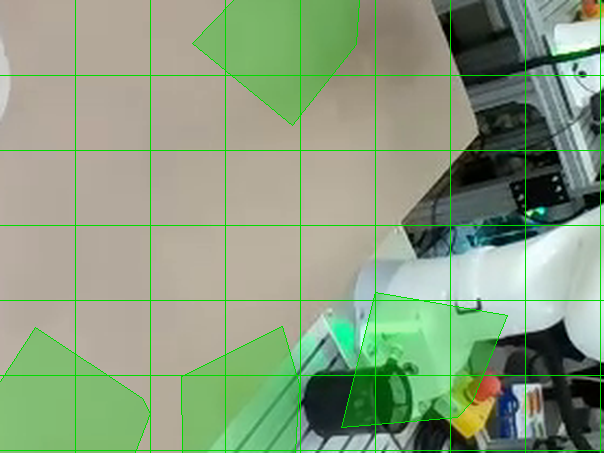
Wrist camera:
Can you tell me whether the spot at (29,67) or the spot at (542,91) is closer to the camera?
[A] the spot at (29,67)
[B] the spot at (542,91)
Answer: A
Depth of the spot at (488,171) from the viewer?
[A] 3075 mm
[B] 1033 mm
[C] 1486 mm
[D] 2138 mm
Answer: D
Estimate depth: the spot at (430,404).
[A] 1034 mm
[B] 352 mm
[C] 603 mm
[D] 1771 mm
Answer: A
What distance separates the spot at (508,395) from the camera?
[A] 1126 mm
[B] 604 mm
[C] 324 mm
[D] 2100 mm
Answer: A
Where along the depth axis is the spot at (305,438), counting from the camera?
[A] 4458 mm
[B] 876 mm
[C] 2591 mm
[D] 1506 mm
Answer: B
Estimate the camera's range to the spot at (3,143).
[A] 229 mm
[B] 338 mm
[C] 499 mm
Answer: C
